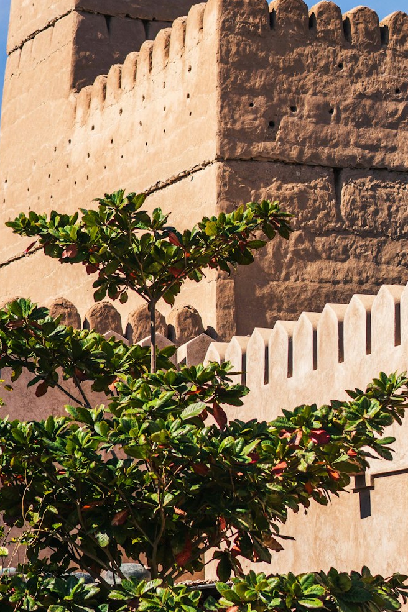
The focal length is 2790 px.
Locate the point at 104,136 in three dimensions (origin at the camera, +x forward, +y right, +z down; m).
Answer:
(30.38, -1.08, -1.85)

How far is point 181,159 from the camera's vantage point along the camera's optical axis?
27.1 metres

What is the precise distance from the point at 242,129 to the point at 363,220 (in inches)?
65.2

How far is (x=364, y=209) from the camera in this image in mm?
27137

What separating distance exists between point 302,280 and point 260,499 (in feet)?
42.2

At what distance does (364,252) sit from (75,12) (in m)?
7.53

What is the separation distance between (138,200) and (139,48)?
1886 centimetres

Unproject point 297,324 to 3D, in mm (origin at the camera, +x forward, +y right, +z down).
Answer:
(20842, 699, 135)

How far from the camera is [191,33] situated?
27.2 meters

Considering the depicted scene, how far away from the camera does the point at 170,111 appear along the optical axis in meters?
27.7

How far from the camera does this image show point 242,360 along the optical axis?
22018 mm

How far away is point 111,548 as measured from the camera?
13444 millimetres

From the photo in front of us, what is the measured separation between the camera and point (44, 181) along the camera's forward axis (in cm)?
3295

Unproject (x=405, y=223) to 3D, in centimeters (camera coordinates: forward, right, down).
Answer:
(2753, 199, -82)

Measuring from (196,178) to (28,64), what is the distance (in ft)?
29.6

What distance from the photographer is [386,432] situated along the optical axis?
18.5 meters

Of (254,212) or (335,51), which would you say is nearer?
(254,212)

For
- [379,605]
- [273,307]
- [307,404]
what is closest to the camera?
[379,605]

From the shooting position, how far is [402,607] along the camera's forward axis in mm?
18201

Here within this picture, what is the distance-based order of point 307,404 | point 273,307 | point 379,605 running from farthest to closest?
point 273,307 > point 307,404 > point 379,605

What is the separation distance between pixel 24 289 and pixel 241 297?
8246mm

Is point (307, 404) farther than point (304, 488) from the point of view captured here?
Yes
